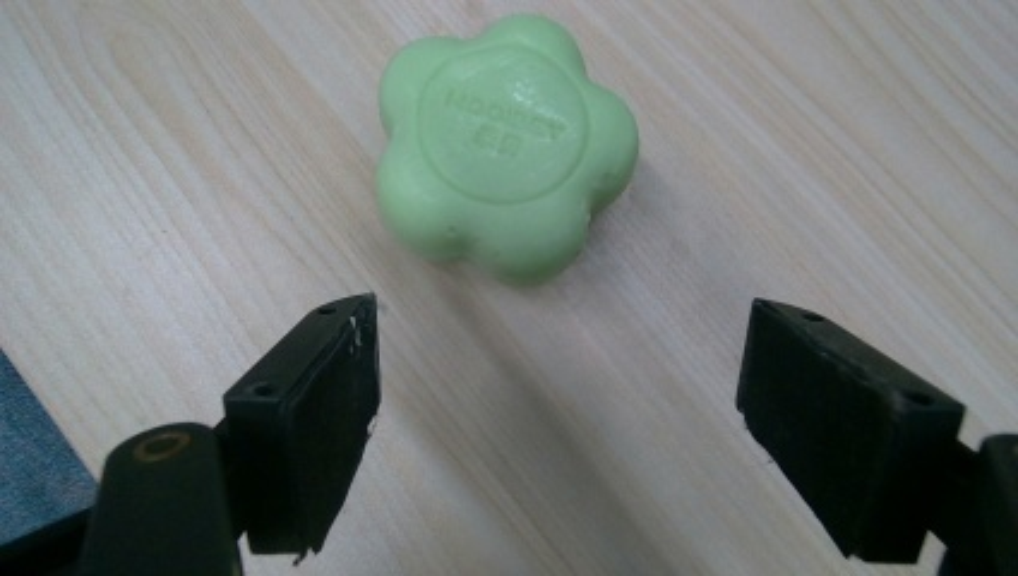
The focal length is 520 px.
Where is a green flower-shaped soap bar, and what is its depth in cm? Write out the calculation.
Location: (510, 157)
Edge pixels: (391, 145), (638, 153)
Size in pixels = sqrt((638 - 391)^2 + (153 - 145)^2) = 247 px
True size ≈ 5.7 cm
Depth = focal length * true size / size in pixels = 520 * 5.7 / 247 = 12.0 cm
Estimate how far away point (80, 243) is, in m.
0.142
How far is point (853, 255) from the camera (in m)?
0.155
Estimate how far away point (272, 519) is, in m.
0.065
